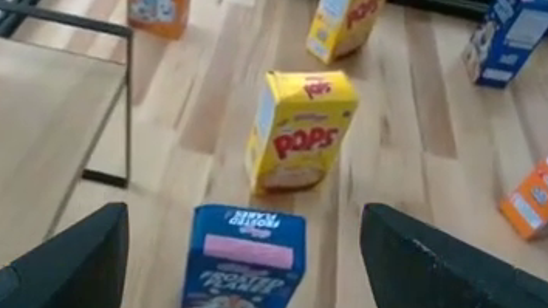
Am I to the right of the yellow cereal box at pixel (307, 104), meaning I should slide left? Nope.
How close are the fingertips to the blue box at pixel (245, 266), distance-wise? 213mm.
Question for the scene: gripper goes 750mm ahead in its facing direction — is the yellow cereal box at pixel (307, 104) still beyond it? Nope.
